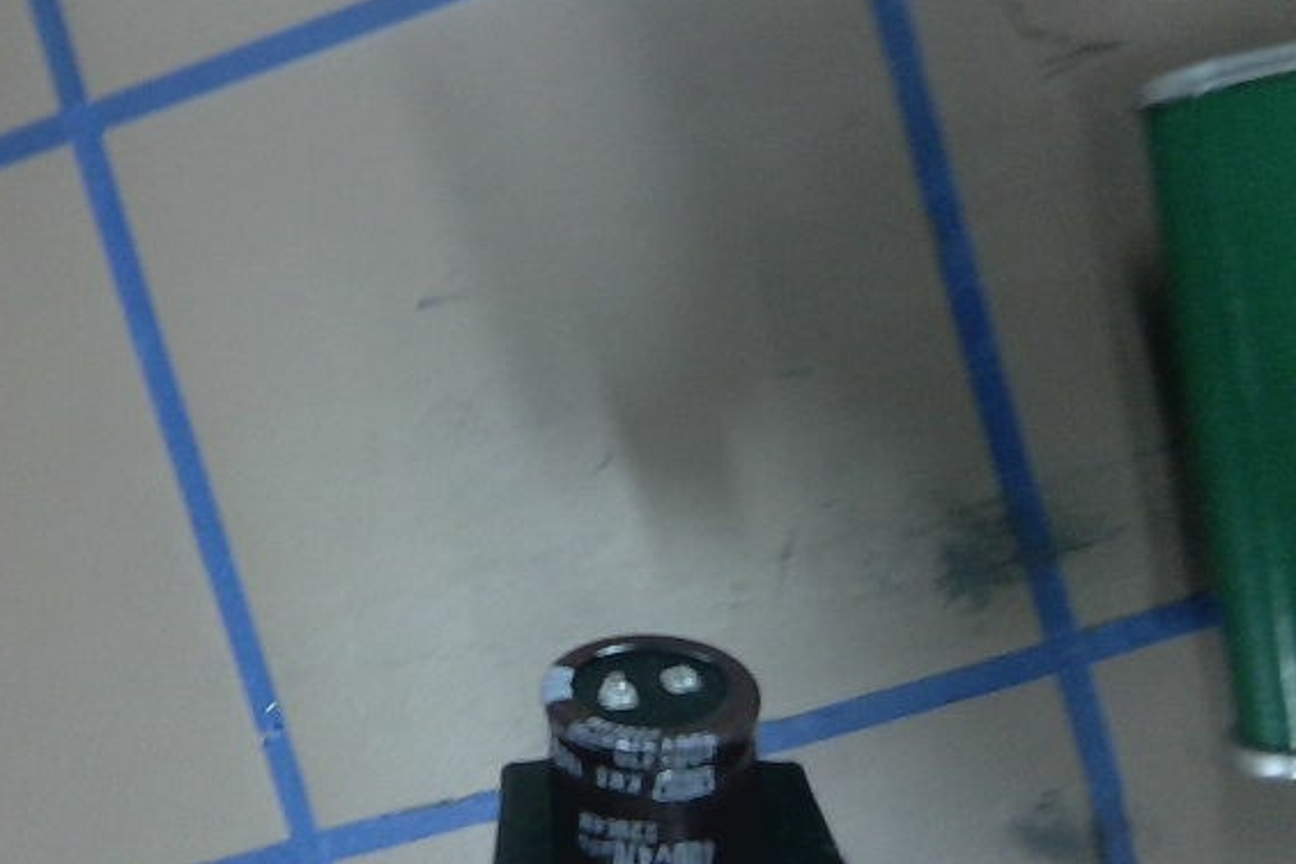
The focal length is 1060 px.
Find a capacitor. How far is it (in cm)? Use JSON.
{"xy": [656, 713], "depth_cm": 14.4}
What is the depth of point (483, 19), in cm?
32.0
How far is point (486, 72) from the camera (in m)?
0.321
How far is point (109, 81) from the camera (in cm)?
33.3
